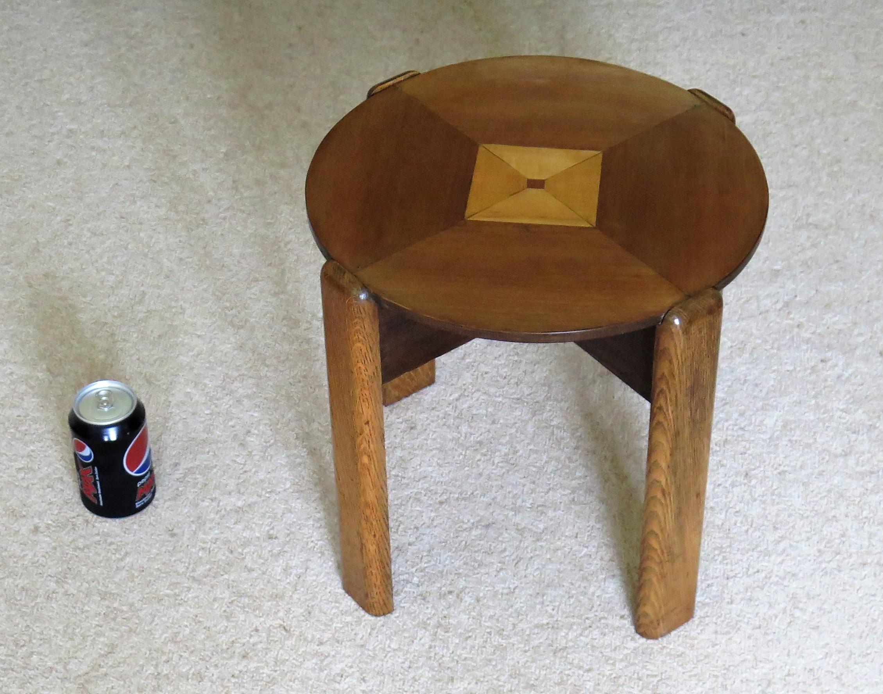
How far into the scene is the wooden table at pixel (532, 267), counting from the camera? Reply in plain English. I'd say 1.22 metres.
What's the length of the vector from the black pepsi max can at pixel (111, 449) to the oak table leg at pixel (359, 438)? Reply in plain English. 0.22 metres
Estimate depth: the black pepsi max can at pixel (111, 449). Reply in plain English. Roughly 1.37 metres from the viewpoint.
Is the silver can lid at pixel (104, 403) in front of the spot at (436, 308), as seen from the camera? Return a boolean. false
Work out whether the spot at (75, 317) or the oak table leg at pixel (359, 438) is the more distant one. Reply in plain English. That's the spot at (75, 317).
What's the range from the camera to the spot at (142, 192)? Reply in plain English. That's 1.76 metres.
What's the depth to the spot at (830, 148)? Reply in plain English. The camera is 1.83 metres from the spot at (830, 148).
